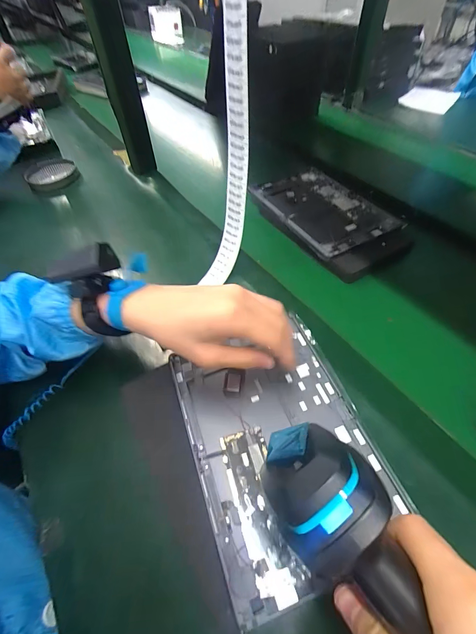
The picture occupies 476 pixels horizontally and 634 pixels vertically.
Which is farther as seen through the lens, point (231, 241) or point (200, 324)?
point (231, 241)

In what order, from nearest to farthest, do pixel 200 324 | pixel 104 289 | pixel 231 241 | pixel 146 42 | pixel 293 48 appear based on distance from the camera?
pixel 200 324 → pixel 104 289 → pixel 231 241 → pixel 293 48 → pixel 146 42

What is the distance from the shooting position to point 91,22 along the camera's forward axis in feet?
1.670

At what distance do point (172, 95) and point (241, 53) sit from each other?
3.302 ft

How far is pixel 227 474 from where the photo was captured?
28.7 centimetres

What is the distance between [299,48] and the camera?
2.575 ft

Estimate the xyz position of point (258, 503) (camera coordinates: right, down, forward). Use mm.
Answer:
(19, 169, 271)

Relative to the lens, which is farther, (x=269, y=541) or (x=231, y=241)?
(x=231, y=241)

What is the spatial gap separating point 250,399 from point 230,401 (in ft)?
0.075

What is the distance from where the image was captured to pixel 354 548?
130 mm

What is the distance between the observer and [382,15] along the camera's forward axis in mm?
768

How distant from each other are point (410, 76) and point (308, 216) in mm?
943

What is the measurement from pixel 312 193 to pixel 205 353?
464 mm

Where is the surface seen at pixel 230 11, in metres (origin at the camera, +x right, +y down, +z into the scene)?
(-0.007, -0.290, 0.284)

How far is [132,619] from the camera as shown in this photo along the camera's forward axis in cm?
25.8

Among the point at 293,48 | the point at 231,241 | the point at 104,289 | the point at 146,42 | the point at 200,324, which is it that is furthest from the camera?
the point at 146,42

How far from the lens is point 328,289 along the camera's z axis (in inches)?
18.04

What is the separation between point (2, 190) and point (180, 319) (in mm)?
685

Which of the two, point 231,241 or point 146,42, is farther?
point 146,42

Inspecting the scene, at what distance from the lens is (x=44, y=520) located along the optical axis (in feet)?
0.961

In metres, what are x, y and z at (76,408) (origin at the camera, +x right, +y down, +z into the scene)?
(-0.196, 0.112, 0.365)

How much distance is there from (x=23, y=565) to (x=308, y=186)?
67.9 cm

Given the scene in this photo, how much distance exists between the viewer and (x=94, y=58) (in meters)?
1.324
